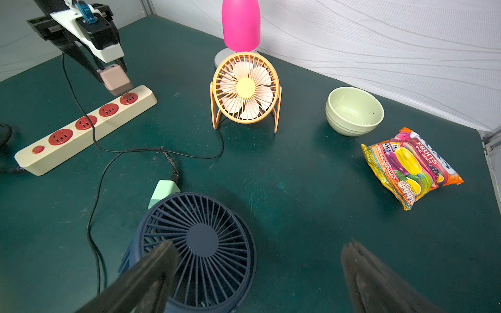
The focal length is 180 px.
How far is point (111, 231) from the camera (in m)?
0.280
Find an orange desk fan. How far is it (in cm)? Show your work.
Position in the image: (246, 89)
Opposite edges: (210, 89), (281, 93)
Apparent size = √((281 - 210)² + (93 - 89)²) = 71 px
Actual size ≈ 14.1 cm
Distance = focal length · actual size / apparent size = 180 · 14.1 / 71 = 35.7 cm
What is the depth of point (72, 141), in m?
0.336
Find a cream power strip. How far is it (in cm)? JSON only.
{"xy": [47, 152], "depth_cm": 31.7}
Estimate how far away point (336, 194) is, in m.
0.338
